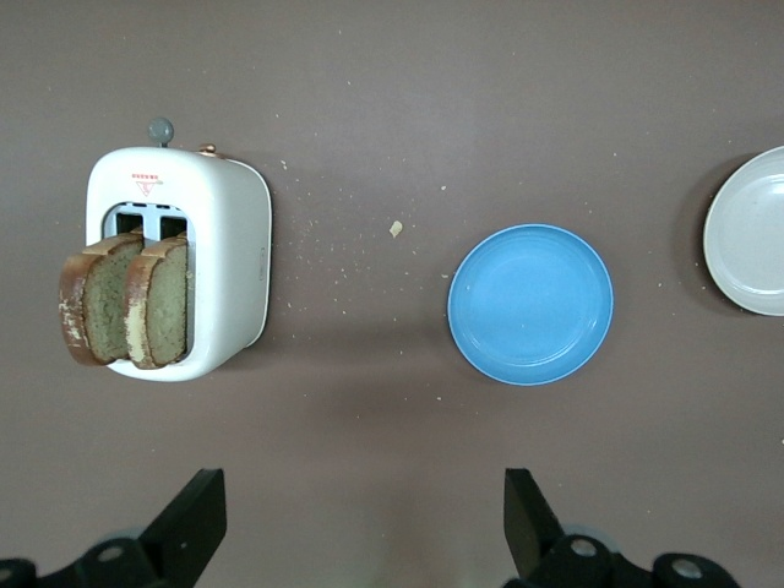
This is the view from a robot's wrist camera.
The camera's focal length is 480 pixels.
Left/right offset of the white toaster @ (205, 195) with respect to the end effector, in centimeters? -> 16.3 centimeters to the left
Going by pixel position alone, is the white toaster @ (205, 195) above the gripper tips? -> yes
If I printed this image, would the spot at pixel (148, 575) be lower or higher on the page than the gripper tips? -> lower
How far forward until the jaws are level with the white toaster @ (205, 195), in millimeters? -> 276 millimeters
